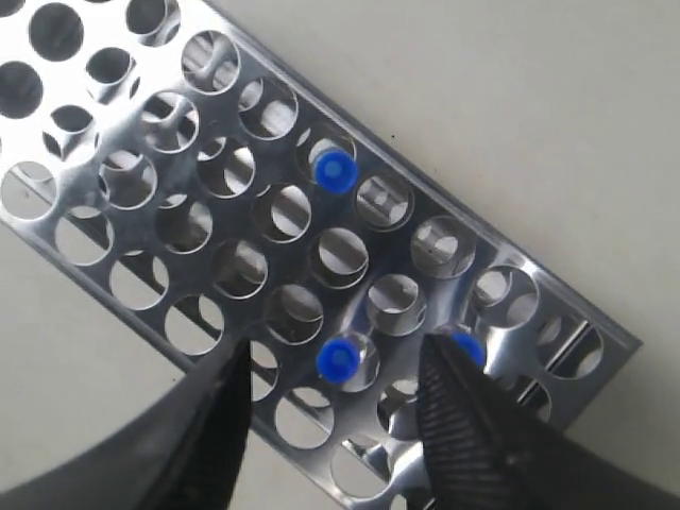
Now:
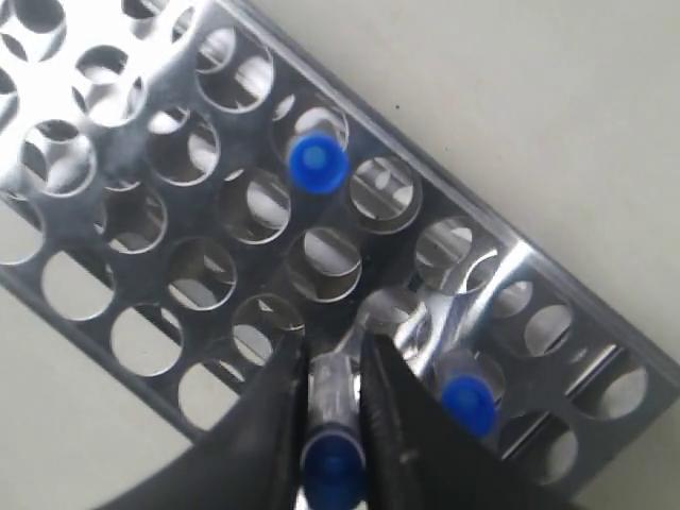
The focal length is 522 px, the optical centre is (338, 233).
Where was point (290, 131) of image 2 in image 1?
[308, 155]
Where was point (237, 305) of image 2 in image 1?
[268, 294]
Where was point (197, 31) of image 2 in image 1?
[239, 79]
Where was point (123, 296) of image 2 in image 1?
[176, 289]
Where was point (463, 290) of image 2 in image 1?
[450, 275]
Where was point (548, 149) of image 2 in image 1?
[522, 171]
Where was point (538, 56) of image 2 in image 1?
[509, 95]
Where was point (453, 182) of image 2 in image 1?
[439, 189]
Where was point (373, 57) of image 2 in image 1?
[372, 99]
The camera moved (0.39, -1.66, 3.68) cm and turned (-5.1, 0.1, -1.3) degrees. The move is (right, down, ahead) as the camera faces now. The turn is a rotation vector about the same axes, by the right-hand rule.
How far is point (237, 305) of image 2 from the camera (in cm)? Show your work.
Same point in image 1: (268, 294)
Lens distortion: small
Corrected for the turn = (268, 294) rotated by (5.1, -0.1, 1.3) degrees = (267, 246)
Shift in y = 246 - 305 = -59 px
Pixels from centre = 246 - 233 = 13 px
Depth = (focal length * move down - pixels from centre * move ahead) / shift = (522 * (-1.66) - 13 * 3.68) / (-59) = (-866.52 - 47.84) / (-59) = -914.36 / (-59) = 15.5 cm
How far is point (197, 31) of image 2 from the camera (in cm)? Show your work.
Same point in image 1: (239, 79)
Lens distortion: small
Corrected for the turn = (239, 79) rotated by (5.1, -0.1, 1.3) degrees = (239, 25)
Shift in x = 239 - 197 = 42 px
Pixels from centre = 239 - 338 = -99 px
Depth = (focal length * move right - pixels from centre * move ahead) / shift = (522 * 0.39 - (-99) * 3.68) / 42 = (203.58 - (-364.32)) / 42 = 567.9 / 42 = 13.5 cm
